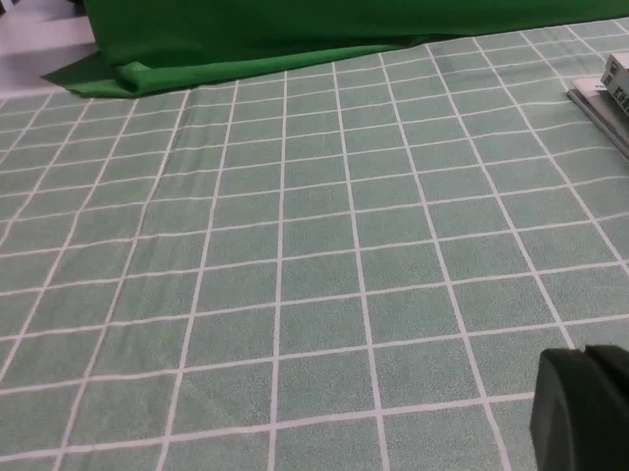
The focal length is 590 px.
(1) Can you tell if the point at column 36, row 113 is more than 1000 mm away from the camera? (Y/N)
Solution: N
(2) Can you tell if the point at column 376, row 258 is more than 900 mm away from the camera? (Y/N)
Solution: N
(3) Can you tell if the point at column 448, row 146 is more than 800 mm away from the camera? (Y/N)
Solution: N
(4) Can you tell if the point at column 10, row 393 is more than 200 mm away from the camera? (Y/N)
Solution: Y
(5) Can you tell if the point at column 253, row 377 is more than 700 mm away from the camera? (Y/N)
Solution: N
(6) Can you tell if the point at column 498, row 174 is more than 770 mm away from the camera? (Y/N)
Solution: N
